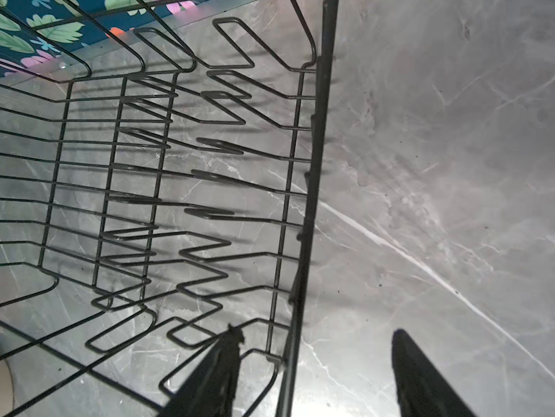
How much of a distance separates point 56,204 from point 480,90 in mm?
501

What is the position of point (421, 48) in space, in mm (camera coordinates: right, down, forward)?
(117, -123, 193)

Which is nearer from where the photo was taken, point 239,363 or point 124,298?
point 239,363

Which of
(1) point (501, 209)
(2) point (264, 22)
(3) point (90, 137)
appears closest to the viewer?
(1) point (501, 209)

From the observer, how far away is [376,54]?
20.9 cm

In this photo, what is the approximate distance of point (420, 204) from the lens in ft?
0.625

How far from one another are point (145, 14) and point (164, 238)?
0.896 ft

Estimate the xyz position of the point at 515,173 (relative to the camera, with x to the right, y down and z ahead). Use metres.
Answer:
(0.167, -0.023, 0.162)

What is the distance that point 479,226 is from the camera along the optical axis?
6.77 inches

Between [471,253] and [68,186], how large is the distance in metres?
0.473

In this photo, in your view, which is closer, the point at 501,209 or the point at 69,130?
the point at 501,209

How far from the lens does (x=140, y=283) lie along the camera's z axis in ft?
1.000

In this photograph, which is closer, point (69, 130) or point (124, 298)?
point (124, 298)

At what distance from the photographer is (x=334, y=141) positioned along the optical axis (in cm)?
22.4

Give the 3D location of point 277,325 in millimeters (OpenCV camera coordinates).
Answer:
(2, 95, 238)

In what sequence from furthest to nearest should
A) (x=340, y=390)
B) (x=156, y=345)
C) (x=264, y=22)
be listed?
1. (x=156, y=345)
2. (x=264, y=22)
3. (x=340, y=390)

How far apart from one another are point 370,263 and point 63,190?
412mm

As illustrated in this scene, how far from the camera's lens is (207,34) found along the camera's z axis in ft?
0.975

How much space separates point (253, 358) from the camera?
25.0cm

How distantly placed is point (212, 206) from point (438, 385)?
243mm

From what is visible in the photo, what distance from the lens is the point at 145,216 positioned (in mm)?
322

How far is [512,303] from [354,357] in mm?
119

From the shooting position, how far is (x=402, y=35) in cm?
20.0
